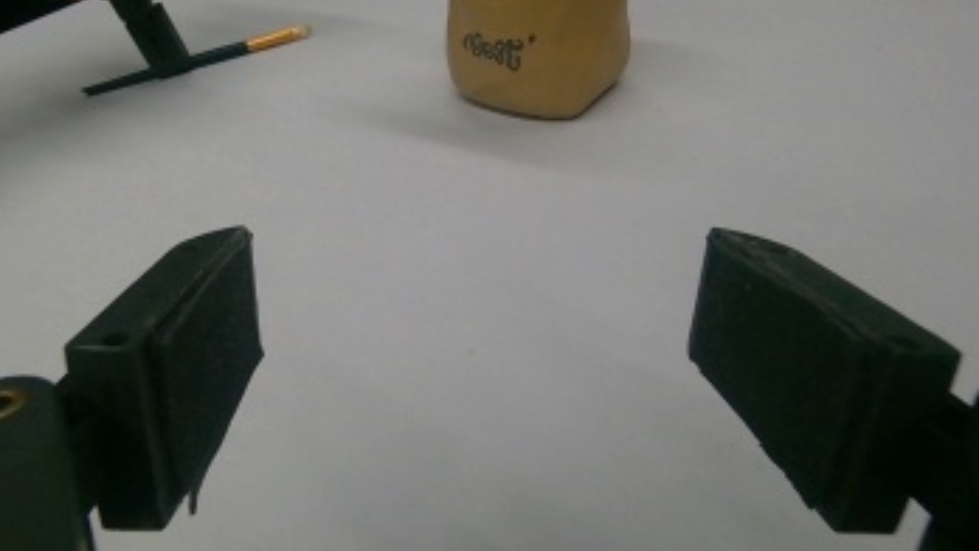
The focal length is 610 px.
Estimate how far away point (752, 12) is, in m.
0.33
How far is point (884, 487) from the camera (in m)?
0.07
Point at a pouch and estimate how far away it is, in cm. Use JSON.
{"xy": [541, 15], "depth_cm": 24.3}
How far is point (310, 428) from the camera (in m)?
0.17
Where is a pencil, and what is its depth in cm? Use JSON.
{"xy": [234, 49], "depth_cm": 39.3}
